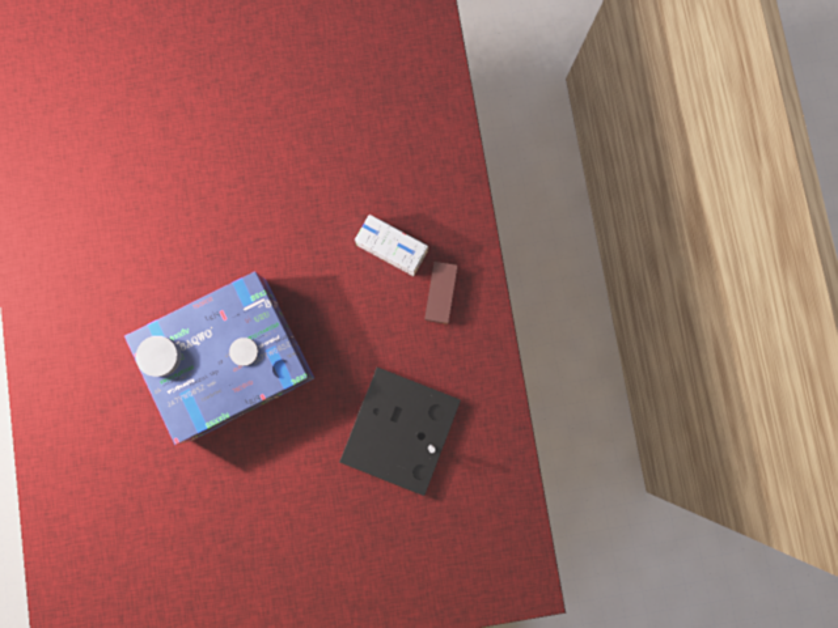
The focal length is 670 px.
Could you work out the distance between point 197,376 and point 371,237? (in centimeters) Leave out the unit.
27.2
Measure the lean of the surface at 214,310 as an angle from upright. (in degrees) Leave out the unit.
90
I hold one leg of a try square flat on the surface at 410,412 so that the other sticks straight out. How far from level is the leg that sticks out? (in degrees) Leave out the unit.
90
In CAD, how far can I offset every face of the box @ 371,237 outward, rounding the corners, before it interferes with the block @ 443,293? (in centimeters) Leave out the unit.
1.6
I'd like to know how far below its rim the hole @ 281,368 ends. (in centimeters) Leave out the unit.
0.6
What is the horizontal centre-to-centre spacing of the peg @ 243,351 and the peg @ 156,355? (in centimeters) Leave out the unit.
10.0
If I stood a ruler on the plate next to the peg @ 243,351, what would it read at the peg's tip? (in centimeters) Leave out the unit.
0.6
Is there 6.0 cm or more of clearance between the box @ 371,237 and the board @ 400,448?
Yep.
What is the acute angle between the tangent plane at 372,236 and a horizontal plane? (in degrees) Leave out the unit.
0
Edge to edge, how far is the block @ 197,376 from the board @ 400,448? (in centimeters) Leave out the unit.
7.0
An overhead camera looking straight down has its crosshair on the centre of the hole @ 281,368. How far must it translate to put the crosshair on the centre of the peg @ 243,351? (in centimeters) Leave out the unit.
5.0
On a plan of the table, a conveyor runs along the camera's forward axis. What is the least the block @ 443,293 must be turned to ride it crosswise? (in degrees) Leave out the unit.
81
